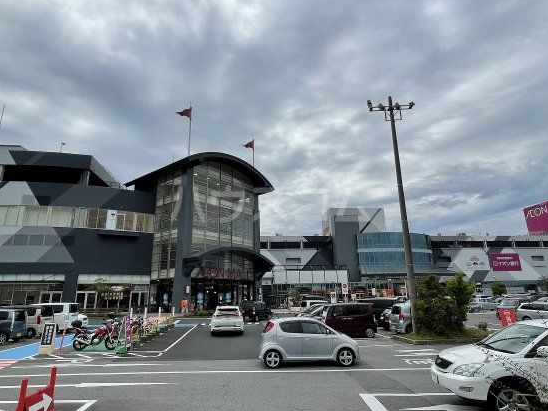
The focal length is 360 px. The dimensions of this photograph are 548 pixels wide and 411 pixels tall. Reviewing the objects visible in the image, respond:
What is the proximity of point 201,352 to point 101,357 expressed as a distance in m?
4.15

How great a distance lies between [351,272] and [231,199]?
121 ft

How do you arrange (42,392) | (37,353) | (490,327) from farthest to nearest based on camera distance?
1. (490,327)
2. (37,353)
3. (42,392)

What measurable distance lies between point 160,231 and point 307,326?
36274 mm

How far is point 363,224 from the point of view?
260 ft

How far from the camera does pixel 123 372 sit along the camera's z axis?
38.7ft

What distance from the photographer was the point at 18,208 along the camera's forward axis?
41440 mm

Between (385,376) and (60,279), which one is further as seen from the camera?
(60,279)

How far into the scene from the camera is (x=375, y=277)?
72.6 m

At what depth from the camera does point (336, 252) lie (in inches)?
2976

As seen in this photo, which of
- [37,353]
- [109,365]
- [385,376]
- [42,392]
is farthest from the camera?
[37,353]

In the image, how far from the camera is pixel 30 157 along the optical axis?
4422cm

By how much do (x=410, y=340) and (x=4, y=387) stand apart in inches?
607

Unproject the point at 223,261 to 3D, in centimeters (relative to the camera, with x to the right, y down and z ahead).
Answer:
(-620, 689, 4404)

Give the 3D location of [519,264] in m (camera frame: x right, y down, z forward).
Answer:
(53.44, 12.87, 78.63)

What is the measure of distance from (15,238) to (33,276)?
4916 millimetres

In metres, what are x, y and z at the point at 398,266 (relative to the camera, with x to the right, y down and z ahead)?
(25.15, 12.35, 72.76)

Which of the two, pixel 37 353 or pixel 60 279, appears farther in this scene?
pixel 60 279

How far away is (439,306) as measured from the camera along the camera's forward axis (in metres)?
17.1

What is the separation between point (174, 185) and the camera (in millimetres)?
45199

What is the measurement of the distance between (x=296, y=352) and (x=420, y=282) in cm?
877

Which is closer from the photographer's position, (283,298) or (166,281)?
(166,281)

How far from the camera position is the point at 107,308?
41.2 meters
